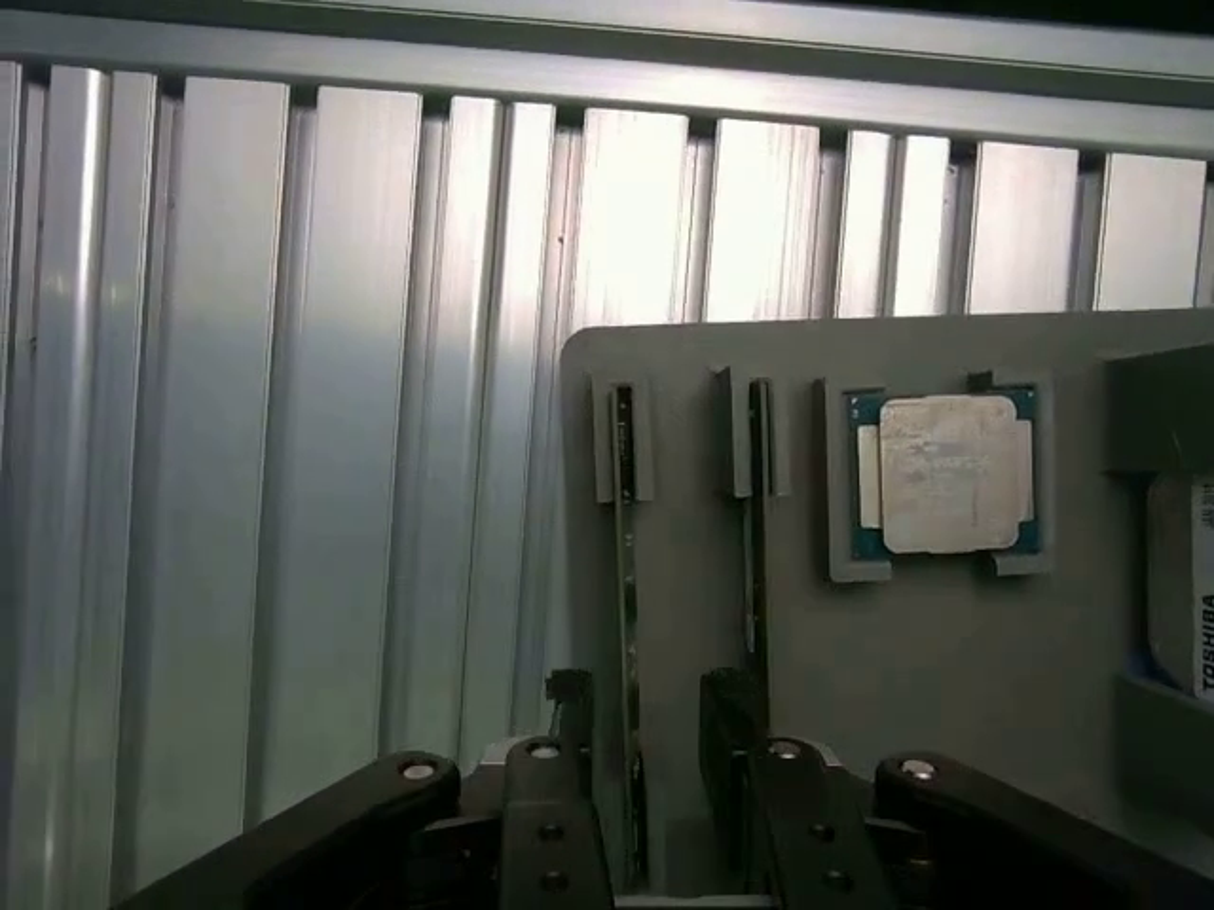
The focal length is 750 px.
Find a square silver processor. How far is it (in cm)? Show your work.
Position in the image: (955, 473)
Edge pixels: (955, 397), (955, 552)
Apparent size = 552 − 397 = 155 px
Actual size ≈ 4.3 cm
Depth = focal length × actual size ÷ apparent size = 750 × 4.3 ÷ 155 = 20.8 cm
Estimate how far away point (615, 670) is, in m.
0.22
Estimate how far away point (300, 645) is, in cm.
22.3
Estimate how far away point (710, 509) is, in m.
0.22
